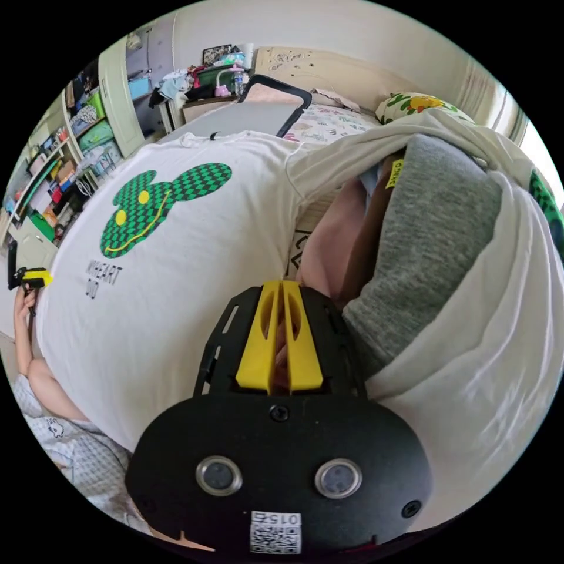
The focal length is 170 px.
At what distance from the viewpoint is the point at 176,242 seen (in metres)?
0.18

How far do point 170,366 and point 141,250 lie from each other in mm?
155

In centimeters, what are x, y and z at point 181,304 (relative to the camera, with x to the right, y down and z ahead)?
(-10.4, 1.9, 15.2)

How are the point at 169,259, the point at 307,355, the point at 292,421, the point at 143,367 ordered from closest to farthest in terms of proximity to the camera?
the point at 292,421, the point at 307,355, the point at 143,367, the point at 169,259

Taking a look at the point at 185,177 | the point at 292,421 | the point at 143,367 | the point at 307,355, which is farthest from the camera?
the point at 185,177

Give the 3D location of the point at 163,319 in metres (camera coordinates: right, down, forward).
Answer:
(-0.124, 0.034, 0.144)

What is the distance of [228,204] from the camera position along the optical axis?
207mm

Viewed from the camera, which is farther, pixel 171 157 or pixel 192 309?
pixel 171 157

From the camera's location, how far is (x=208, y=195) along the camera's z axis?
213 millimetres

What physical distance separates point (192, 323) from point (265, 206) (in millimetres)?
170

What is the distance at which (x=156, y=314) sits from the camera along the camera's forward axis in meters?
0.14

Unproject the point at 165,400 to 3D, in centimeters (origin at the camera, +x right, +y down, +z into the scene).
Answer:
(-11.3, 11.0, 11.3)

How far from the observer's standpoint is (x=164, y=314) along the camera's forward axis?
0.480 feet

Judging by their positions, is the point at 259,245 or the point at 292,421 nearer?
the point at 292,421

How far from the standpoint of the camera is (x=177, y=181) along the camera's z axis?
23.1 centimetres

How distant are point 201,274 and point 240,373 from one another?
0.14 m

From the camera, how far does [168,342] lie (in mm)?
136

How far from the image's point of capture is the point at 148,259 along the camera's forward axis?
0.549 feet

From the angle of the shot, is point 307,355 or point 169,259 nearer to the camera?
point 307,355

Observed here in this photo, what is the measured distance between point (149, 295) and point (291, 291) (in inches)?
6.38

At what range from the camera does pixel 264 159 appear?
26.2 cm

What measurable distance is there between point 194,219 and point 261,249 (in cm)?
10.6

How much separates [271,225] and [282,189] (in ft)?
0.25
